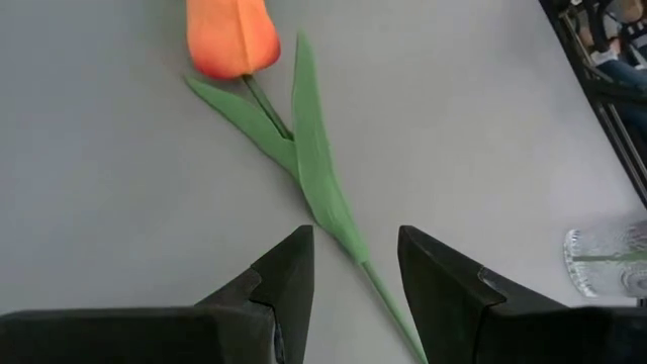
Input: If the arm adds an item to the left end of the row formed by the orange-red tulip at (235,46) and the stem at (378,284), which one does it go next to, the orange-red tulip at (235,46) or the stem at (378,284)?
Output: the orange-red tulip
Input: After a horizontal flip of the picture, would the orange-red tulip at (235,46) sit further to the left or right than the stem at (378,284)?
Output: right
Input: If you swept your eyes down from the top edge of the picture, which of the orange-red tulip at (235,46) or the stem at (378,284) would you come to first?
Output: the orange-red tulip
